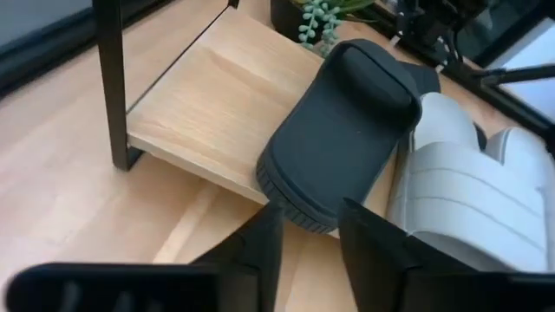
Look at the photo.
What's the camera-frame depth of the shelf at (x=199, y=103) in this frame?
It's 21.6 cm away.
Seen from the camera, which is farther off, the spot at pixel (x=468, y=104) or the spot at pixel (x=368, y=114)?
Farther: the spot at pixel (x=468, y=104)
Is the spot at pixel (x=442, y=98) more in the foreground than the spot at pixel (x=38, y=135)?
No
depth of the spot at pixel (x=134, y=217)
About 19.0 cm.
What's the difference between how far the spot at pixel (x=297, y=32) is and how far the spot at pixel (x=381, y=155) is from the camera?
About 14.5 cm.
